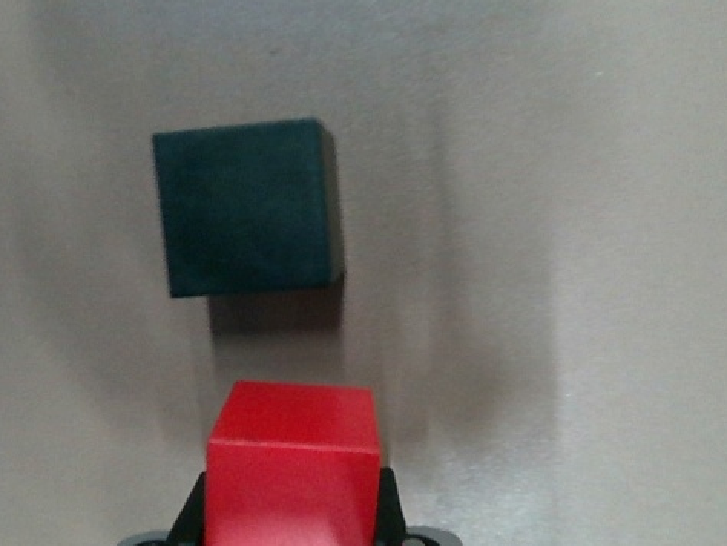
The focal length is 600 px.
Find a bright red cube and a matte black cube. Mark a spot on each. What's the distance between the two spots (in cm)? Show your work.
Bright red cube: at (293, 490), depth ~ 11.6 cm
Matte black cube: at (247, 206), depth ~ 10.9 cm
Gap in the image plane ~ 5.5 cm
Depth gap = 11.6 - 10.9 = 0.7 cm
Distance = sqrt(gap in the image plane**2 + depth gap**2) = sqrt(5.5**2 + 0.7**2) = 5.5 cm
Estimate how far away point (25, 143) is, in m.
0.162
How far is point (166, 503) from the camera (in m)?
0.171
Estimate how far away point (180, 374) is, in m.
0.165
